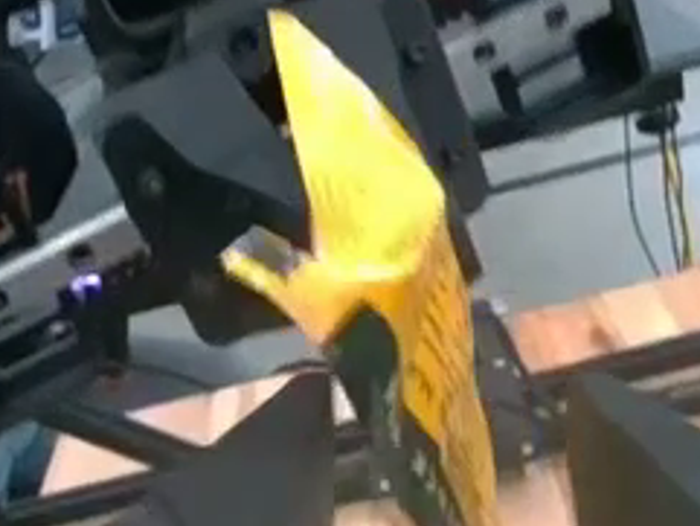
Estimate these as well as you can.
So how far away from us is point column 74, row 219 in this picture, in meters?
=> 0.210
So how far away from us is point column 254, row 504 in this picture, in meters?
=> 0.072
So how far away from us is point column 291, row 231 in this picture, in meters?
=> 0.173
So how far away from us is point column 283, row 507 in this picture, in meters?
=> 0.071
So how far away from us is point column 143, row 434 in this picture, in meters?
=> 0.684
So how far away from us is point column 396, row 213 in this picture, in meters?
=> 0.120
